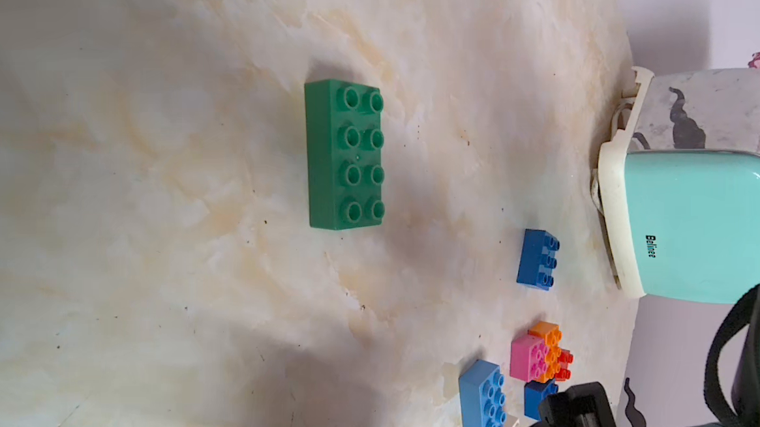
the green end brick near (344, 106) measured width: 1.4 in
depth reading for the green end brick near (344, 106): 7.5 in
